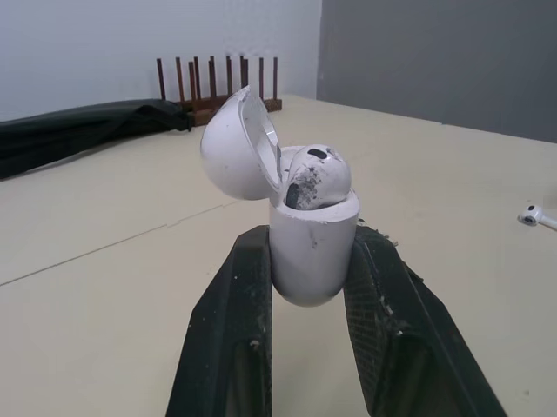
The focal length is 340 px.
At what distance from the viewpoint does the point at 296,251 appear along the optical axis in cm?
7.5

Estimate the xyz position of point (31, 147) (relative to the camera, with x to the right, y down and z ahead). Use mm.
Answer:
(-307, -77, 414)

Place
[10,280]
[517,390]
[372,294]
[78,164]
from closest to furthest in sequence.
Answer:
1. [372,294]
2. [517,390]
3. [10,280]
4. [78,164]

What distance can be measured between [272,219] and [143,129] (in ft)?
1.670

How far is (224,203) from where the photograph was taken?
0.317 m

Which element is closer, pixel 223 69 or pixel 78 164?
pixel 78 164

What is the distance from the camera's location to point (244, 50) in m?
0.759

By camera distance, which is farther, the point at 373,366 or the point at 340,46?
the point at 340,46

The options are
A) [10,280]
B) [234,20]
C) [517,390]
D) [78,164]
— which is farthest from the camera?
[234,20]

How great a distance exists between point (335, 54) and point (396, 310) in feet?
3.041

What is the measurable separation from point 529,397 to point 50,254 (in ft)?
0.966

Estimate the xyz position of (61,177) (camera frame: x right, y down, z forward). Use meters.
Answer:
(-0.246, -0.036, 0.378)

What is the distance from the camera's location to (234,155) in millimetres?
68

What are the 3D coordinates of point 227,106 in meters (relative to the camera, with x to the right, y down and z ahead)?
(-0.011, -0.022, 0.072)

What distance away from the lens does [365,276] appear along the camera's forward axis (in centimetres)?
7.0

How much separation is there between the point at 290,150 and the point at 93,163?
41.2cm

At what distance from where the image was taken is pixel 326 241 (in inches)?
2.89

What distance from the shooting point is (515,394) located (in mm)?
145

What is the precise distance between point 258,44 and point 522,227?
0.689 m

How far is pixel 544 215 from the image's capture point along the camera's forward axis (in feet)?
0.951

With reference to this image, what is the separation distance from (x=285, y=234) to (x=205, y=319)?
0.080ft

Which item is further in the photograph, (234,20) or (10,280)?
(234,20)

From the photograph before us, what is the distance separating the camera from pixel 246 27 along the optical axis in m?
0.748
